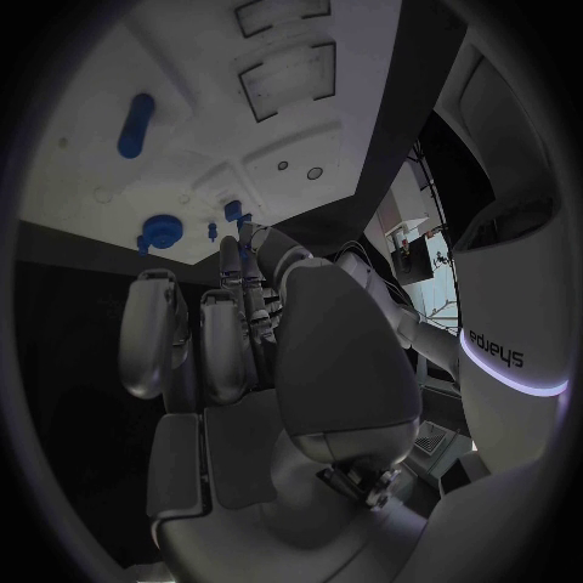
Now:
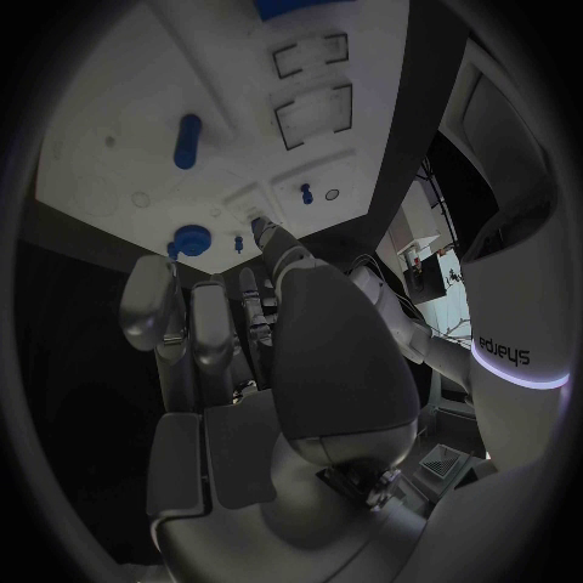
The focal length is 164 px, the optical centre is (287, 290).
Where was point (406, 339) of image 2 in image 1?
[394, 325]
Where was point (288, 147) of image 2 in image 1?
[258, 119]
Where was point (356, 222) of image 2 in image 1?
[342, 204]
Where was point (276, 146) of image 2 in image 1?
[244, 118]
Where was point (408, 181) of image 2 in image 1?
[399, 163]
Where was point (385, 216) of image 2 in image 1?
[373, 198]
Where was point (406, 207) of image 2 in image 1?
[395, 188]
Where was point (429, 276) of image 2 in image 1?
[416, 258]
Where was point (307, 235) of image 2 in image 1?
[289, 217]
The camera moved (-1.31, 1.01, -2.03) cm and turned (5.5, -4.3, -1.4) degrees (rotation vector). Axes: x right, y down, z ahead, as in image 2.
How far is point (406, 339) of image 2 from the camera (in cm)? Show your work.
Match in image 1: (394, 325)
Lens distortion: too large to triangulate
Depth by eye ≈ 48.0 cm
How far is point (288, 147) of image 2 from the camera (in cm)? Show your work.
Match in image 1: (258, 119)
Lens distortion: too large to triangulate
Depth by eye ≈ 13.2 cm
